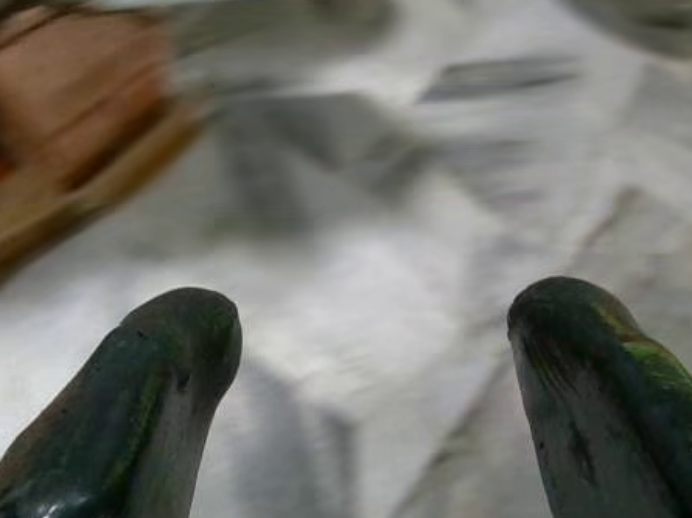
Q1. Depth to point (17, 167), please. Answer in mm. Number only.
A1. 824

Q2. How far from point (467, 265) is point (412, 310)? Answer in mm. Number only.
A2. 111

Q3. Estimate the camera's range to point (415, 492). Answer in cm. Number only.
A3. 75.3

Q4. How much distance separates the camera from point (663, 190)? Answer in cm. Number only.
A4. 105.1

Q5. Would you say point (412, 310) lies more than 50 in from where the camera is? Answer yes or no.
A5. no

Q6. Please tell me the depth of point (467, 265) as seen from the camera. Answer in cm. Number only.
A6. 90.1

